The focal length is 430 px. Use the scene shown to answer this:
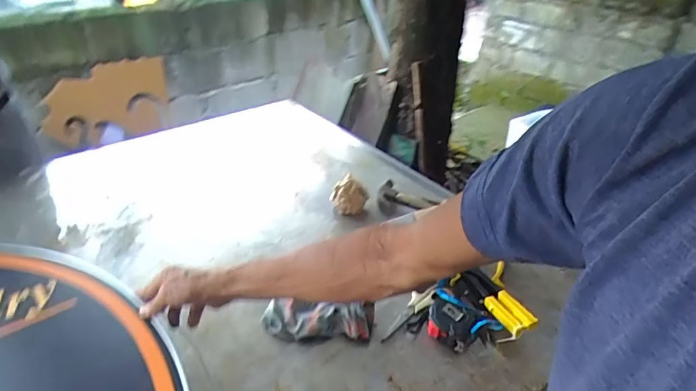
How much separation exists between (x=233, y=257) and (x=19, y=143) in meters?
0.69

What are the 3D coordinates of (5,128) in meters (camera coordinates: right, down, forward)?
(-0.860, -0.169, 1.091)

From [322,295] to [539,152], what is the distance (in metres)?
0.30

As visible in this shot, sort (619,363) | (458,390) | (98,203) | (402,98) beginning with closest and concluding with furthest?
1. (619,363)
2. (458,390)
3. (98,203)
4. (402,98)

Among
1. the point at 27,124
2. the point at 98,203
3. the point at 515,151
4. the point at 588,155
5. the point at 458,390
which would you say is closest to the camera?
the point at 588,155

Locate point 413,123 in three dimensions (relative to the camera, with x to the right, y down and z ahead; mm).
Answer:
(327, -361, 2181)

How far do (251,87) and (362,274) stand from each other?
2228 millimetres

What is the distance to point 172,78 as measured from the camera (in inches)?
75.83

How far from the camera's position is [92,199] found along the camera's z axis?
1360 mm

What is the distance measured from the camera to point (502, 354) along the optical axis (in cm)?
74.3

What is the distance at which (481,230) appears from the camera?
1.152 feet

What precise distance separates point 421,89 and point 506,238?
192.2cm

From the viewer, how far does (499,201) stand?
33.5 cm

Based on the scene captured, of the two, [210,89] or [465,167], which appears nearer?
[210,89]

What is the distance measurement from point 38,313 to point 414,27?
1997mm

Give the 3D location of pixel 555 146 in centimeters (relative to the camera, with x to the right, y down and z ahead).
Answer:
(13.7, -3.2, 28.8)

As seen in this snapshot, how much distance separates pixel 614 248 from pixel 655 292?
1.14 inches

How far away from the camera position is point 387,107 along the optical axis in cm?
224.9

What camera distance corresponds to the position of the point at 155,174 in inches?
58.86

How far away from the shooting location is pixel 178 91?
6.561ft

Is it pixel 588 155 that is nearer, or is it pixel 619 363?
pixel 619 363

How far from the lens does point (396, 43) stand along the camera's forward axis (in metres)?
2.18
